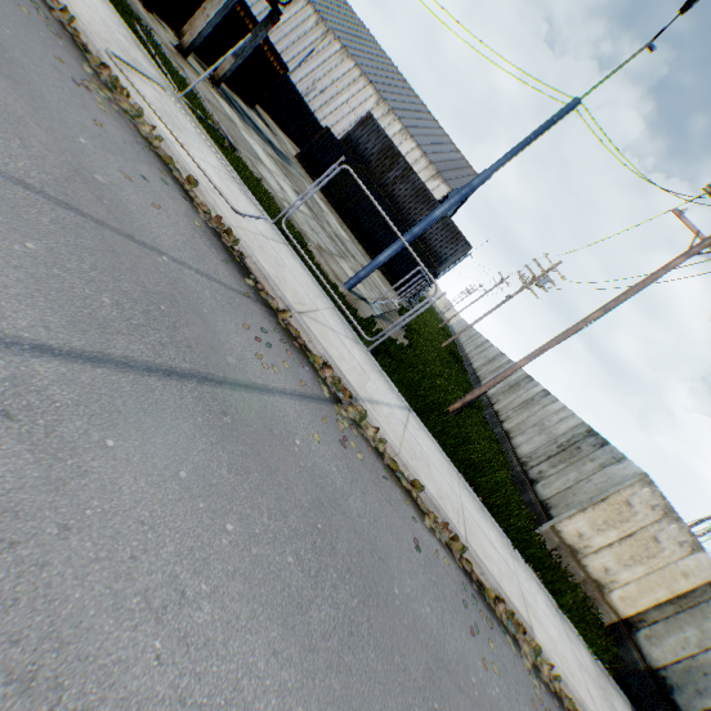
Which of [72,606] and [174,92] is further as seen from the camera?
[174,92]

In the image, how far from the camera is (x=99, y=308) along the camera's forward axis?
3333mm

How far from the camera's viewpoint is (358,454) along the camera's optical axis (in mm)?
6006

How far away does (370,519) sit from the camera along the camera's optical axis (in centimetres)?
505

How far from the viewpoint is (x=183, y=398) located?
3521 millimetres

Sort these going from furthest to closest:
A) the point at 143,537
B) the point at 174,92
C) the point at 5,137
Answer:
the point at 174,92
the point at 5,137
the point at 143,537

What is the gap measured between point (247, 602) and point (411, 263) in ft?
87.9

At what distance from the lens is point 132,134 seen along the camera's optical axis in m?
6.32

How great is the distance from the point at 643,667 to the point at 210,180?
1524 cm

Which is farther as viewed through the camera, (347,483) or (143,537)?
(347,483)

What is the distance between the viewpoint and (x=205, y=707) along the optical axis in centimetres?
215

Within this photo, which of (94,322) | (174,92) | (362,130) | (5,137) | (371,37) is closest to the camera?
(94,322)

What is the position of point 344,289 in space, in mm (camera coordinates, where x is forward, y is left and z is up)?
(12363, 341, 1992)

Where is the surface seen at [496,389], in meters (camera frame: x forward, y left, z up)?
(28.01, -9.42, -2.28)

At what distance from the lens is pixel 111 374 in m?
3.01

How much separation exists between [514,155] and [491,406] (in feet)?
56.1

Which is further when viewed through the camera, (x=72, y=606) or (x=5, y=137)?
(x=5, y=137)

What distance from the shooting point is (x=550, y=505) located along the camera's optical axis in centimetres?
1317

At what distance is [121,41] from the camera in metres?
8.50

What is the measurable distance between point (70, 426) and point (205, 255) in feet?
12.6

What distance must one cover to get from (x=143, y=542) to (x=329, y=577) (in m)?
1.85

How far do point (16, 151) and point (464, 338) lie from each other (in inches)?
2423

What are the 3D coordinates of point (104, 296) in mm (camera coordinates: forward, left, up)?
(3474, 2163, 506)
